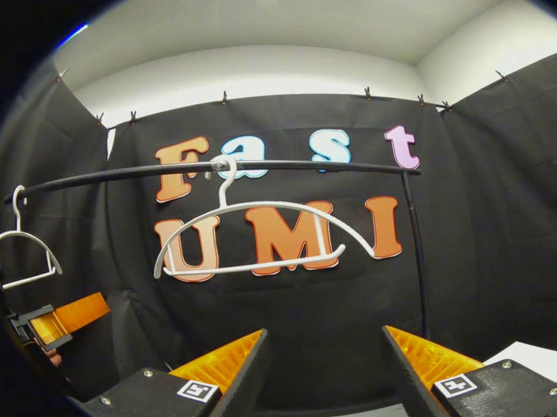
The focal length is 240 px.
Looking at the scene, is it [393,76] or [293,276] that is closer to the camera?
[293,276]

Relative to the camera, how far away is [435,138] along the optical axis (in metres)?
1.122

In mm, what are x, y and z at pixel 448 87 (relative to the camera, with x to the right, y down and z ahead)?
(1464, -1340, 1450)

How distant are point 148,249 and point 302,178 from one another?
81.3cm

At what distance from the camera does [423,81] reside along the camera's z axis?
5.755ft

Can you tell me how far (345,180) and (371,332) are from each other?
0.812 metres

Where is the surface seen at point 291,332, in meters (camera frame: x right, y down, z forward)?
(0.034, 0.601, 0.876)

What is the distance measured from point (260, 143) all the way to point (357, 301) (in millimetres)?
939

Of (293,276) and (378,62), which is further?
(378,62)

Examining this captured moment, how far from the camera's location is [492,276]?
821 millimetres

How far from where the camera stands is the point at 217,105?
1.156m

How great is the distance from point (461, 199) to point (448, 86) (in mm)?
1395

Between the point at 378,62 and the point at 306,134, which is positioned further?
the point at 378,62

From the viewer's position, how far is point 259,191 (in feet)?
3.380

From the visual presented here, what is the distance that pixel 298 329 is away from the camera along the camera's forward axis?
0.877m

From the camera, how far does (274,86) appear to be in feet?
5.583

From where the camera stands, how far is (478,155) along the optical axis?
3.149 feet

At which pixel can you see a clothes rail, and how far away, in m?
[286,164], 0.418 m
